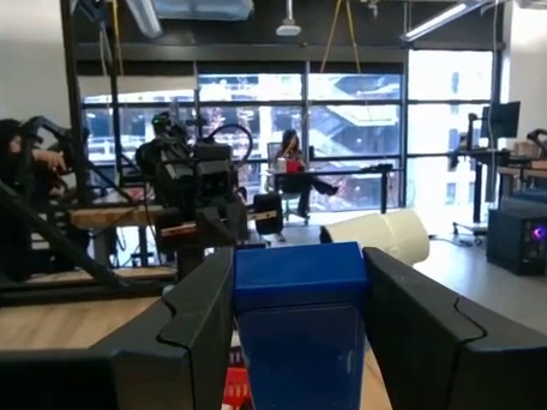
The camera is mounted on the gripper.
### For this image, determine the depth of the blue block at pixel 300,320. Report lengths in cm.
10

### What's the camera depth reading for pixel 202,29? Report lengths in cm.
420

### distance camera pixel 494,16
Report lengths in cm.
464

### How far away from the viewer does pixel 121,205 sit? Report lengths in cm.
175

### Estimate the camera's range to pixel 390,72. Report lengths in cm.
455

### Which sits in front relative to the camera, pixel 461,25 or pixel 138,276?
pixel 138,276

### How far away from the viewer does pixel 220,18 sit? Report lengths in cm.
417

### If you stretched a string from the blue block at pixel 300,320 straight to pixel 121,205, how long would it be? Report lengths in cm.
178

